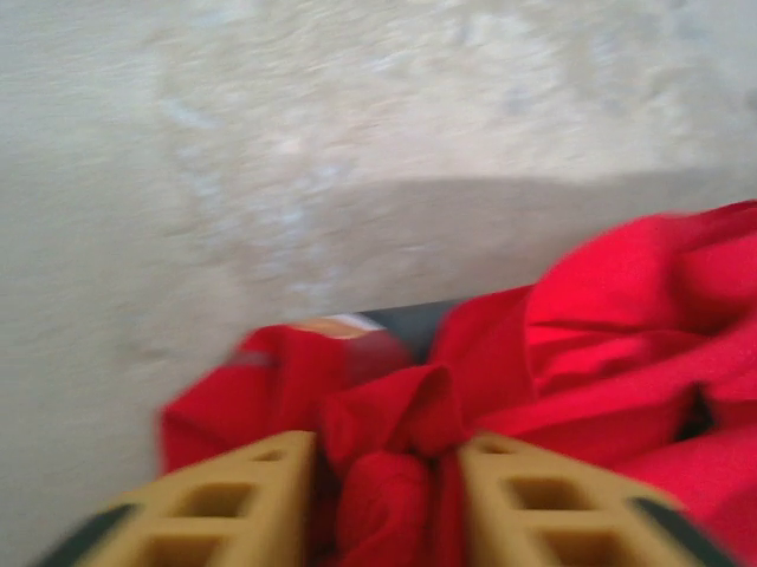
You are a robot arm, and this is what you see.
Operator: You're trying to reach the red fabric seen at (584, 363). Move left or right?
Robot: Right.
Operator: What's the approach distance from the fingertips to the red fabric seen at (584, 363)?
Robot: The red fabric seen at (584, 363): 21 millimeters.
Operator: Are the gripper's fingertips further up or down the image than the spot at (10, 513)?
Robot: The gripper's fingertips are further up in the image.
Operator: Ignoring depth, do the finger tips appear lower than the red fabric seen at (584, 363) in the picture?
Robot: Yes.
